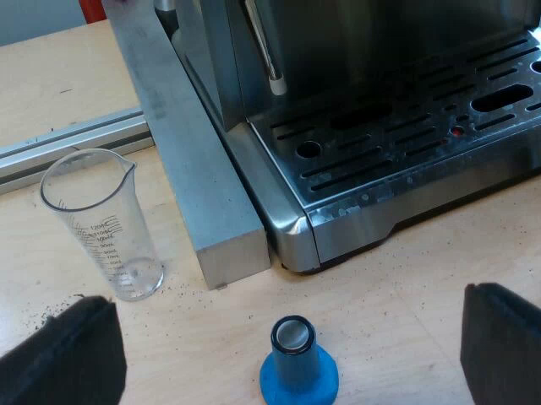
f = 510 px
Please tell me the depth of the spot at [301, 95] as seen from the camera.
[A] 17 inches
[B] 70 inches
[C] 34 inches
[A]
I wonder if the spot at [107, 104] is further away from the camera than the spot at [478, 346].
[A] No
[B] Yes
[B]
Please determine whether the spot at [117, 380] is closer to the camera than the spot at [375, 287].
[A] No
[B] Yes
[B]
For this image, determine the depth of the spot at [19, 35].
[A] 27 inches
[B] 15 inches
[A]
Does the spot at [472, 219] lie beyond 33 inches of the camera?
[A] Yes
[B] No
[B]
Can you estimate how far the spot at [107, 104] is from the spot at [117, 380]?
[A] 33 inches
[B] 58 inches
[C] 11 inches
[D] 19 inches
[D]
